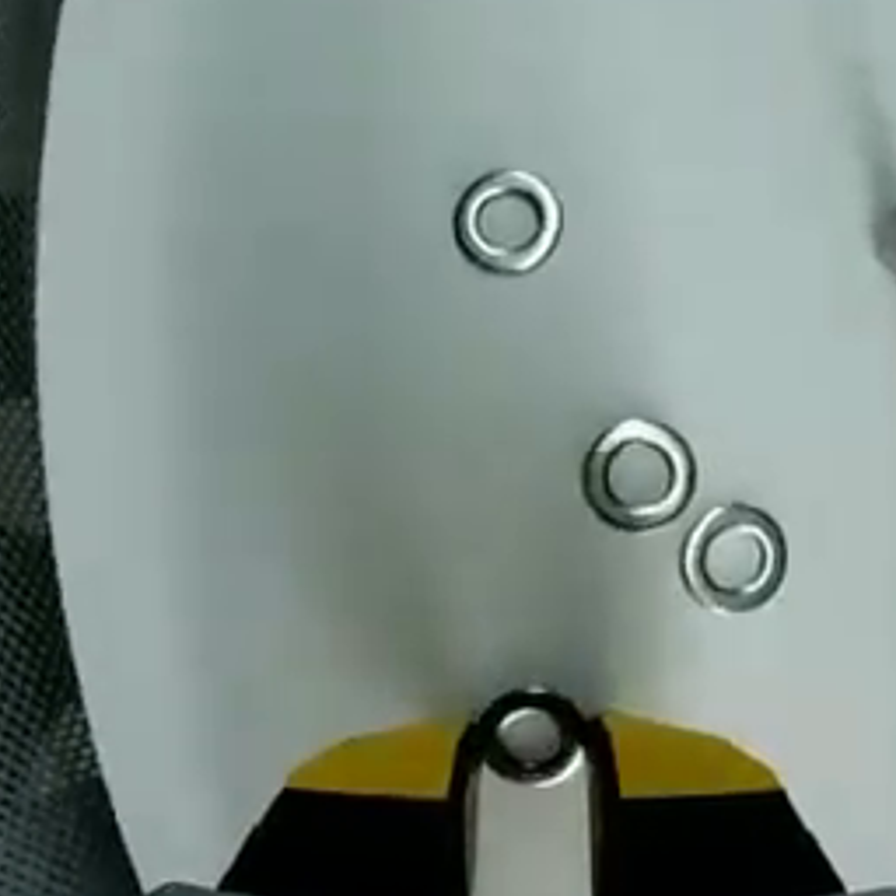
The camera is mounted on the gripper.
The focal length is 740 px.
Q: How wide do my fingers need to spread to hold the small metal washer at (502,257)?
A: 1.9 centimeters.
